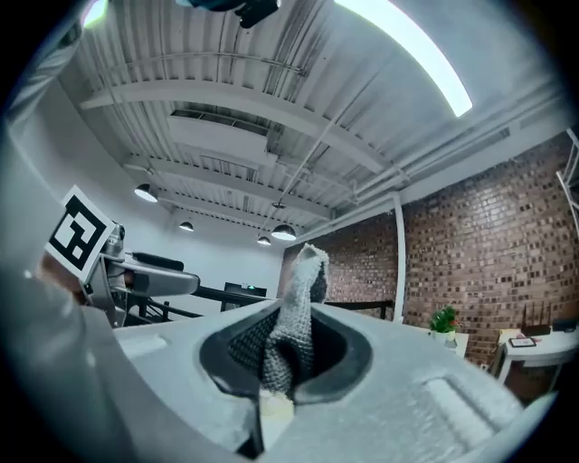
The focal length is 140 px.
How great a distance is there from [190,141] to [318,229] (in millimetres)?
3488

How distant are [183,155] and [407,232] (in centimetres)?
429.5

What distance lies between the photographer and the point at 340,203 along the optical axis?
319.0 cm

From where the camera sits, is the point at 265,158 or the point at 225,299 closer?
the point at 225,299

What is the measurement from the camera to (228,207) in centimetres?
448.5

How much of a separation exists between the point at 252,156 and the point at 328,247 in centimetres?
269.6

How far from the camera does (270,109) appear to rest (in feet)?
3.69

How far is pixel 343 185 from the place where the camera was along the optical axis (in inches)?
88.99

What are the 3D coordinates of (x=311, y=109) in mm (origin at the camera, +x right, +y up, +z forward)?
(246, 1462, 1296)

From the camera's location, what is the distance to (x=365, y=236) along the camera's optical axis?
2360 mm

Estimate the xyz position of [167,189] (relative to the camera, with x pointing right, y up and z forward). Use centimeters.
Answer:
(-426.8, 150.2, 368.6)

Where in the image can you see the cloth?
[296,311]

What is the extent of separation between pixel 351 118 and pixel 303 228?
4282mm

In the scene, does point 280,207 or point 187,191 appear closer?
point 280,207

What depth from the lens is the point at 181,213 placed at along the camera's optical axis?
4.88 metres

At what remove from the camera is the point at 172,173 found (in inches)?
91.40

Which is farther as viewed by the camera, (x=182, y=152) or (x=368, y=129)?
(x=182, y=152)

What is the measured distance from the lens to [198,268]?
4.89m
